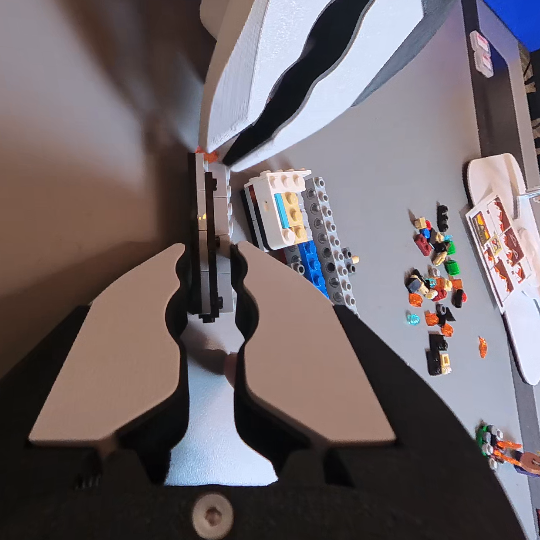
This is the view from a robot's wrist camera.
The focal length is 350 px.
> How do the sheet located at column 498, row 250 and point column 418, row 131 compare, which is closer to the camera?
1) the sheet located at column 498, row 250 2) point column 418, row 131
2) point column 418, row 131
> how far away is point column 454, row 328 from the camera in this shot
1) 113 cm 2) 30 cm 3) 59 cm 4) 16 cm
2) 30 cm
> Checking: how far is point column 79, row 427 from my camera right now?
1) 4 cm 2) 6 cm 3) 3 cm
2) 6 cm
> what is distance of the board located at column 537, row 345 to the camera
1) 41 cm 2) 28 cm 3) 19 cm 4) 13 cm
1) 41 cm
